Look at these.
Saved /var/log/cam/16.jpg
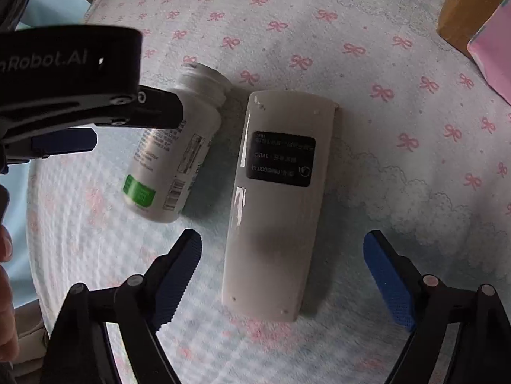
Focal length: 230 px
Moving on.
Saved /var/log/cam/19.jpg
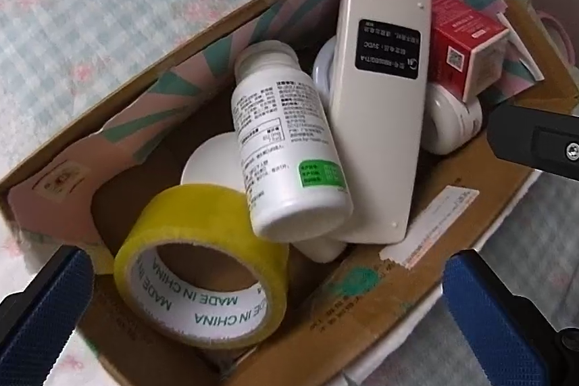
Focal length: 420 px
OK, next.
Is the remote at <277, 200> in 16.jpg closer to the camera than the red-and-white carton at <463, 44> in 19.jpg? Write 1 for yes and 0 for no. 1
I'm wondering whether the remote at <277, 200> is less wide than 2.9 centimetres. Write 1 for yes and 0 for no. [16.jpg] 0
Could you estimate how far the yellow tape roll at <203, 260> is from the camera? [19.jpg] 26.5 centimetres
